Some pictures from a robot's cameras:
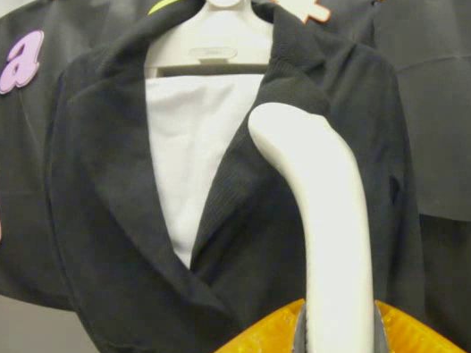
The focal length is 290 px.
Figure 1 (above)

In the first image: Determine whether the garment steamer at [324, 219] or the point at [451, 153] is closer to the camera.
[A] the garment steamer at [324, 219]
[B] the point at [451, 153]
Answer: [A] the garment steamer at [324, 219]
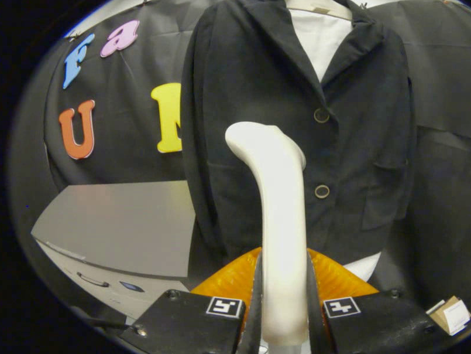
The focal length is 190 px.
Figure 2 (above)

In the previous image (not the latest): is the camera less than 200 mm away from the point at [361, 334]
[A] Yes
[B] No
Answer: [A] Yes
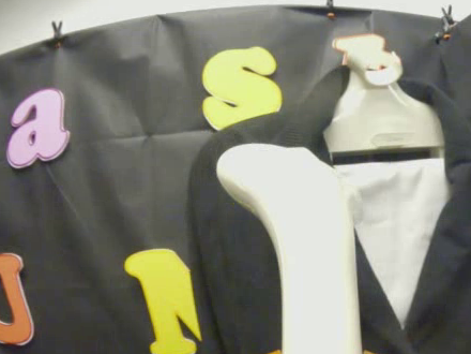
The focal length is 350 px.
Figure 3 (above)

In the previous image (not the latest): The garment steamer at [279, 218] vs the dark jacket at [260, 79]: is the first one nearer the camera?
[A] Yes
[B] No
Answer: [A] Yes
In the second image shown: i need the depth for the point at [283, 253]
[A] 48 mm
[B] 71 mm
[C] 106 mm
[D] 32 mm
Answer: [C] 106 mm
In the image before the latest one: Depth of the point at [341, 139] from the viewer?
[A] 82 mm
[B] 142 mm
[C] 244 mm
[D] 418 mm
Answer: [C] 244 mm
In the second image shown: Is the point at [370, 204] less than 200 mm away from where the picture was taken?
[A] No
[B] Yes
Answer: [A] No
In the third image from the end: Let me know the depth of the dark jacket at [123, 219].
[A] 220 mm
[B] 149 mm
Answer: [A] 220 mm
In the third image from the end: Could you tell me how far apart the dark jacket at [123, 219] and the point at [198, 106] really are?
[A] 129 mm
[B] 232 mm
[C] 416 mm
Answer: [A] 129 mm
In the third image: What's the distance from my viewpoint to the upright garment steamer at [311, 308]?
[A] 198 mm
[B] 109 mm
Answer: [B] 109 mm
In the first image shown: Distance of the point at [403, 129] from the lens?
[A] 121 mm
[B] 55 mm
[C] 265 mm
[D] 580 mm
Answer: [C] 265 mm
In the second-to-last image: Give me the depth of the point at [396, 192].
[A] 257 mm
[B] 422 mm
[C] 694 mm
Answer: [A] 257 mm
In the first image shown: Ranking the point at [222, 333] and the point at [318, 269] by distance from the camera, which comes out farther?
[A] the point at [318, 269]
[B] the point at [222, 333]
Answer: [B] the point at [222, 333]
